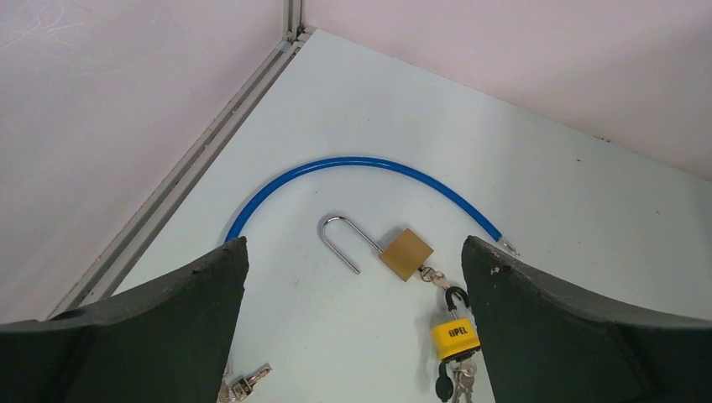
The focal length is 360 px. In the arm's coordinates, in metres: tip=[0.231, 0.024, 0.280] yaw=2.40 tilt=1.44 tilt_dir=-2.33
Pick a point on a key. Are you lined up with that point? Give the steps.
Key: pixel (243, 386)
Going straight down, the gripper lands at: (314, 360)
Error right in the picture ≈ -0.068 m
Error up in the picture ≈ -0.027 m
Picture right, in the arm's axes = (cos(yaw), sin(yaw)) = (cos(2.40), sin(2.40)) = (-0.737, 0.675)
Picture up, in the arm's axes = (-sin(yaw), cos(yaw)) = (-0.675, -0.737)
Move = error right × picture right + error up × picture up = -0.068 × (-0.737, 0.675) + (-0.027) × (-0.675, -0.737) = (0.068, -0.026) m
Goal = tip + move = (0.231, 0.024) + (0.068, -0.026) = (0.299, -0.002) m
Length of the move = √(0.068² + (-0.026)²) = 0.073 m
Lined up (within 0.02 m)? 0.073 ≥ 0.02, so no
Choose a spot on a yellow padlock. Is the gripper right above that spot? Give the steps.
Yellow padlock: pixel (453, 335)
Going straight down, the gripper lands at: (314, 360)
Error right in the picture ≈ 0.148 m
Error up in the picture ≈ 0.025 m
Picture right, in the arm's axes = (cos(yaw), sin(yaw)) = (cos(2.40), sin(2.40)) = (-0.737, 0.675)
Picture up, in the arm's axes = (-sin(yaw), cos(yaw)) = (-0.675, -0.737)
Move = error right × picture right + error up × picture up = 0.148 × (-0.737, 0.675) + 0.025 × (-0.675, -0.737) = (-0.126, 0.081) m
Goal = tip + move = (0.231, 0.024) + (-0.126, 0.081) = (0.105, 0.105) m
Length of the move = √((-0.126)² + 0.081²) = 0.150 m
Lined up (within 0.02 m)? 0.150 ≥ 0.02, so no
